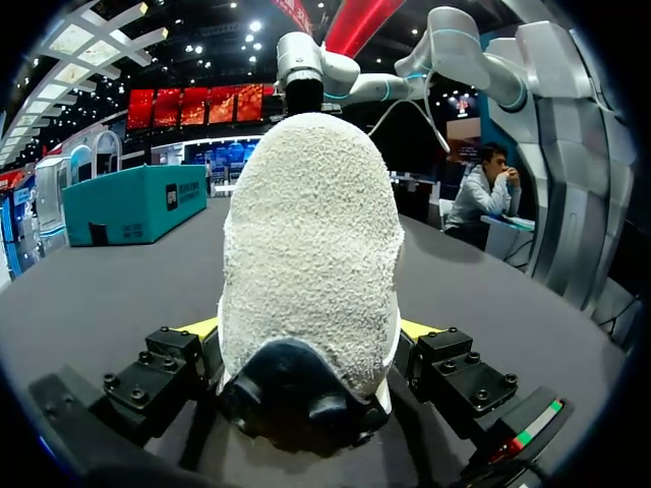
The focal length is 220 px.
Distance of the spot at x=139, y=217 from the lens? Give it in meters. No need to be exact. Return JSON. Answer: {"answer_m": 0.28}
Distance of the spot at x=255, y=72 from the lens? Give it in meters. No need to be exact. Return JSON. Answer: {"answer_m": 4.06}
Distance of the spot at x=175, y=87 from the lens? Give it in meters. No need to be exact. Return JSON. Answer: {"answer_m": 3.46}
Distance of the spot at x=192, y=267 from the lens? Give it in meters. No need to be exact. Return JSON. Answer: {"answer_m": 0.24}
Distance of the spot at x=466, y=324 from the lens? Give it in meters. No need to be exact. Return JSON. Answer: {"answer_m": 0.15}
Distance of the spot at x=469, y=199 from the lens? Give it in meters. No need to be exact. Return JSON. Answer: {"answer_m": 1.17}
